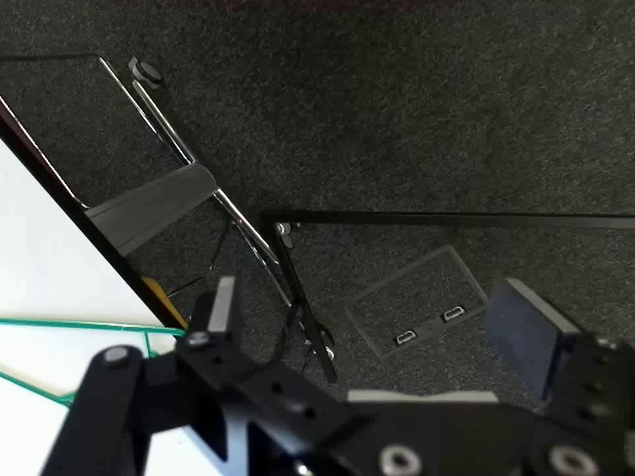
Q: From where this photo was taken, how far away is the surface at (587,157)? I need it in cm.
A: About 108.0 cm.
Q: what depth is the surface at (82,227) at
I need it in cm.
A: That's 49.2 cm.
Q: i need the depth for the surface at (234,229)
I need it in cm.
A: That's 124.9 cm.
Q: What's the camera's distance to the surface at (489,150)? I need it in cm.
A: That's 110.1 cm.
